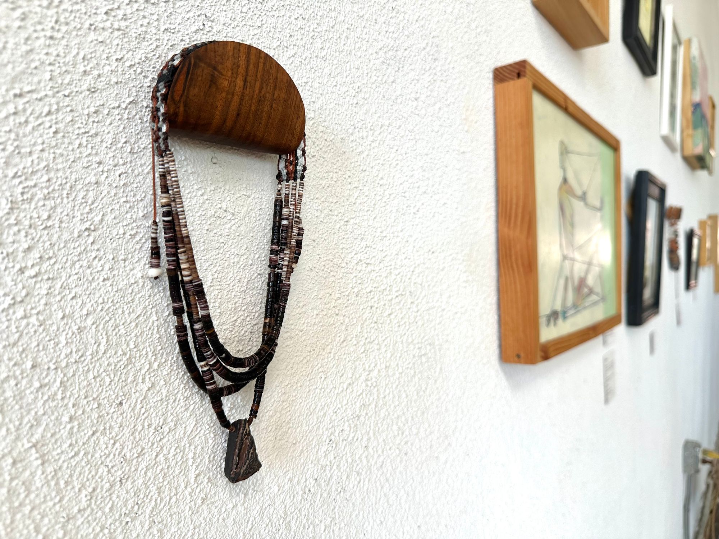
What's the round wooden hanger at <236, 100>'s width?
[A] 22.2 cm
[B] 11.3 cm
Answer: [B]
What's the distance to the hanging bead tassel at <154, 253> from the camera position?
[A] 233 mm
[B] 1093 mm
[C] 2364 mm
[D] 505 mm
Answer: [D]
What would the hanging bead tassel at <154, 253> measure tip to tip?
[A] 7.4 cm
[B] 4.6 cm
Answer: [B]
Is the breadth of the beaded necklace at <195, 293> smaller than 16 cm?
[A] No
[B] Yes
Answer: [B]
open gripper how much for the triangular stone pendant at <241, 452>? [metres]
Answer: 0.027 m
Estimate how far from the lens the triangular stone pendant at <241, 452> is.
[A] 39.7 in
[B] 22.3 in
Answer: [B]
